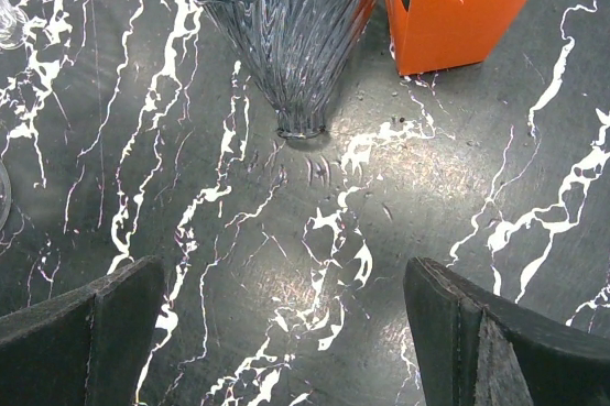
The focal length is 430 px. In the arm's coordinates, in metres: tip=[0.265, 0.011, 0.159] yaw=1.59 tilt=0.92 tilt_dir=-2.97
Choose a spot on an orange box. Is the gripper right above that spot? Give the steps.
Orange box: at (449, 19)
Where the gripper would land: (332, 244)
Error right in the image ≈ 0.064 m
Error up in the image ≈ 0.107 m
Image right, in the arm's axes = (cos(yaw), sin(yaw)) = (cos(1.59), sin(1.59)) = (-0.019, 1.000)
Image up, in the arm's axes = (-sin(yaw), cos(yaw)) = (-1.000, -0.019)
Move = error right × image right + error up × image up = 0.064 × (-0.019, 1.000) + 0.107 × (-1.000, -0.019) = (-0.108, 0.062) m
Target = tip + move = (0.265, 0.011) + (-0.108, 0.062) = (0.157, 0.073) m
Distance to move = √((-0.108)² + 0.062²) = 0.125 m
Lined up (within 0.02 m)? 0.125 ≥ 0.02, so no
